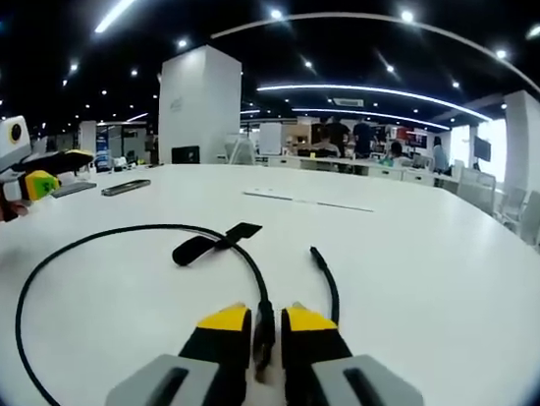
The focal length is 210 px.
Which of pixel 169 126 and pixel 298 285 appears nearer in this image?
pixel 298 285

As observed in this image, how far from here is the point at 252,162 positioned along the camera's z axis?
8.308ft

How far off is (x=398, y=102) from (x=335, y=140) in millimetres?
3563

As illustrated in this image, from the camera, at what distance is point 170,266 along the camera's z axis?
17.8 cm

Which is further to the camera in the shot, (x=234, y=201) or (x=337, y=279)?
(x=234, y=201)

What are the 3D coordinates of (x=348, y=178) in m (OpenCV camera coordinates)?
(0.313, -0.099, 0.785)

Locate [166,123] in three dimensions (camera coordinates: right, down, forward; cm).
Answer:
(-167.9, -131.4, 290.1)

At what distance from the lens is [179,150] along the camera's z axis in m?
2.615

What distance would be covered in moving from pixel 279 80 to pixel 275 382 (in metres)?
5.527

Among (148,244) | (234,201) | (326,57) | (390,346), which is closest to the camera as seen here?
(390,346)

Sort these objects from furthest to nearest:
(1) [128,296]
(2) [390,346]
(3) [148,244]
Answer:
(3) [148,244]
(1) [128,296]
(2) [390,346]

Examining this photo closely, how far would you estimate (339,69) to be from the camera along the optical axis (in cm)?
370.2

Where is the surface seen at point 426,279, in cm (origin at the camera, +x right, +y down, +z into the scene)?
(15.9, 7.5, 15.4)

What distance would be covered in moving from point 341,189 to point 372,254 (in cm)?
37.8

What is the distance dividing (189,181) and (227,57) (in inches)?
129.08

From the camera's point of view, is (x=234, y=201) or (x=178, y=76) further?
(x=178, y=76)

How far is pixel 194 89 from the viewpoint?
2.588 meters

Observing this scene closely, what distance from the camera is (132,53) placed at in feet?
7.718

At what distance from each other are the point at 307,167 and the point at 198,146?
151.0 cm

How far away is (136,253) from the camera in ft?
0.638

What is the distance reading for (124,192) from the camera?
0.489 m

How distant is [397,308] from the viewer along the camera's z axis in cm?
12.5

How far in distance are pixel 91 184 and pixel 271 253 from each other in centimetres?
80.8
